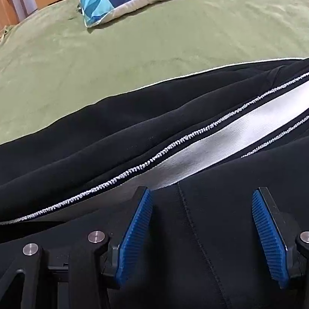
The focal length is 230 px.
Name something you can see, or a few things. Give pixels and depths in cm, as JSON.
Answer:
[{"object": "green bedspread", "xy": [235, 26], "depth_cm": 39.2}]

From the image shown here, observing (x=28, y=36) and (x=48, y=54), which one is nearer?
(x=48, y=54)

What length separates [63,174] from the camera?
0.175 meters

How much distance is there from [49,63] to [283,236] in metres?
0.546

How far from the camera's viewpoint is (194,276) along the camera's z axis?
0.363 feet

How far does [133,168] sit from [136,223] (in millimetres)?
77

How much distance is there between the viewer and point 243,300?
0.315ft

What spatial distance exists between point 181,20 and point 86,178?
0.434 m

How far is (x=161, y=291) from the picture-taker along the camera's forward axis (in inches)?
4.33

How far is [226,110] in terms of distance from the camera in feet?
0.625

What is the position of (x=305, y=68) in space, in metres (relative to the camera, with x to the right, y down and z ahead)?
(0.155, -0.090, 0.194)

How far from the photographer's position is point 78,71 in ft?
1.310

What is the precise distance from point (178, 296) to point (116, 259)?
54 millimetres

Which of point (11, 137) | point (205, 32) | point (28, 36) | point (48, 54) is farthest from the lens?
point (28, 36)

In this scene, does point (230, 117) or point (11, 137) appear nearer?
point (230, 117)

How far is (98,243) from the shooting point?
8.1 cm

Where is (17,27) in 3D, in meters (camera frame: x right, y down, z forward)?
(-0.704, -0.571, 0.864)

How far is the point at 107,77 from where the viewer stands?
0.359 metres
